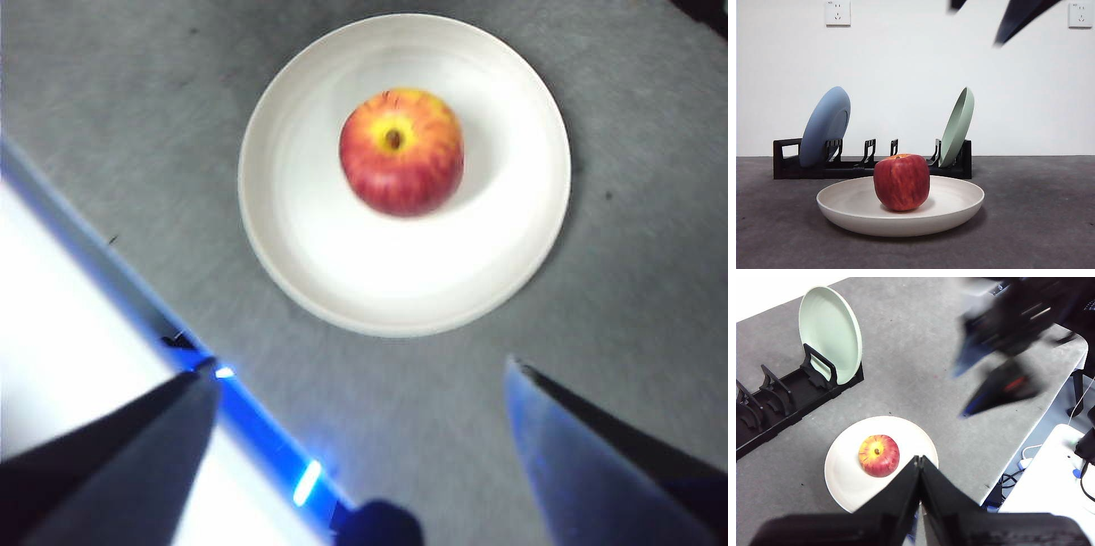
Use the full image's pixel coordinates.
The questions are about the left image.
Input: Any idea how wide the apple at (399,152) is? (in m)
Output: 0.067
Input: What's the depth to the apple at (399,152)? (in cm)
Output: 26.9
